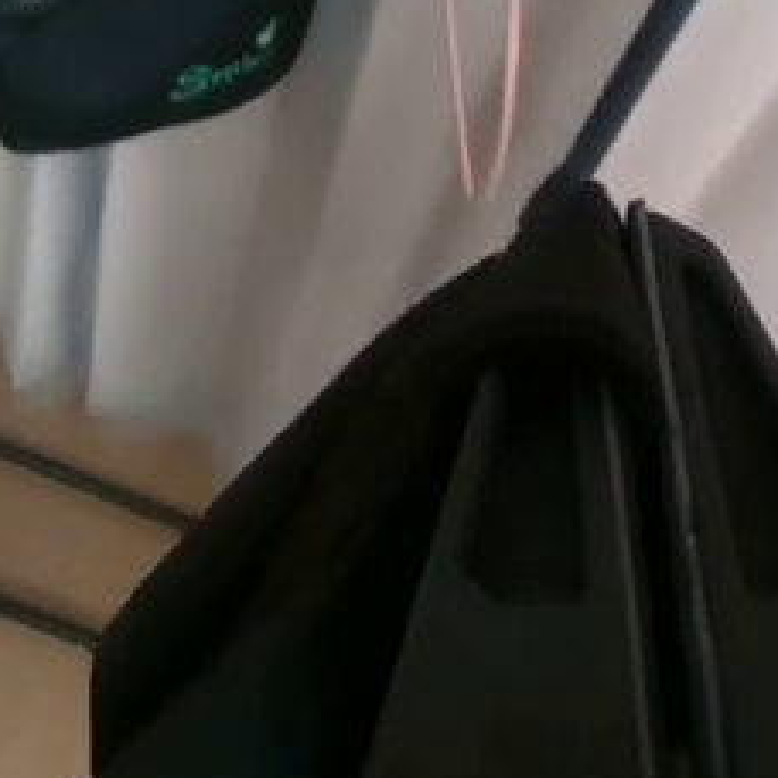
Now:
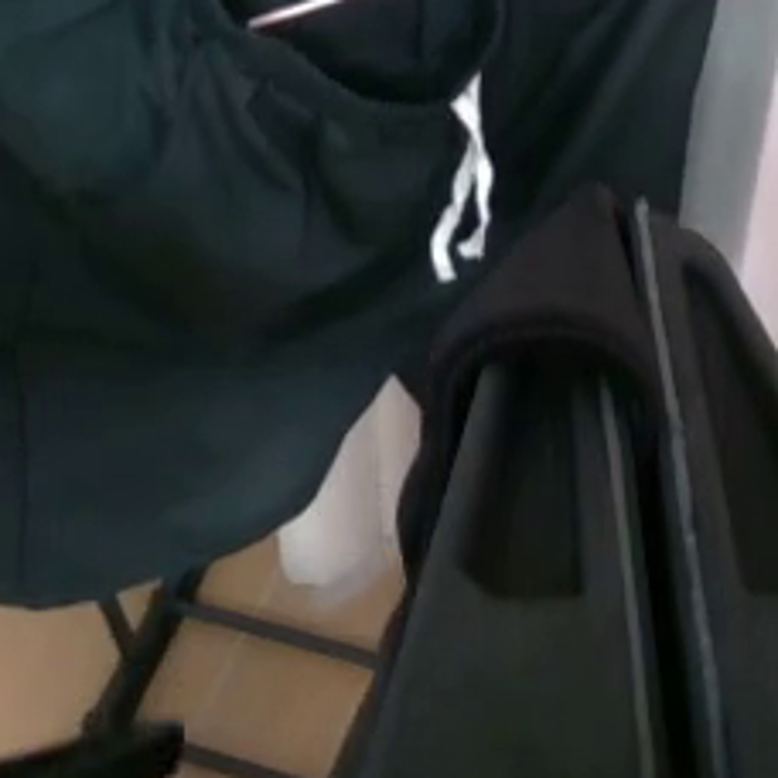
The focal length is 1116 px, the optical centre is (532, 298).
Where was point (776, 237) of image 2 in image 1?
[397, 49]
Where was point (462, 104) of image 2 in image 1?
out of view
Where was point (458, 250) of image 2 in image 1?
out of view
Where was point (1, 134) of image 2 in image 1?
out of view
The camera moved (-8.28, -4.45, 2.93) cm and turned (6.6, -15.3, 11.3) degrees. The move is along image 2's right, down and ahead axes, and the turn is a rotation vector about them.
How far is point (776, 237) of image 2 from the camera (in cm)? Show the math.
Match in image 1: (397, 49)
Lens distortion: small
Corrected for the turn = (397, 49) rotated by (-6.6, 15.3, -11.3) degrees = (662, 183)
Shift in x = 662 - 776 = -114 px
Pixels from centre = 662 - 532 = 130 px
Depth = (focal length × move right - pixels from centre × move ahead) / shift = (1116 × (-8.28) - 130 × 2.93) / (-114) = (-9240.48 - 380.9) / (-114) = -9621.38 / (-114) = 84.4 cm
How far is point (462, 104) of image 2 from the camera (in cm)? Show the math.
Match in image 1: out of view, so can't triangulate
Depth by eye ≈ 57.7 cm
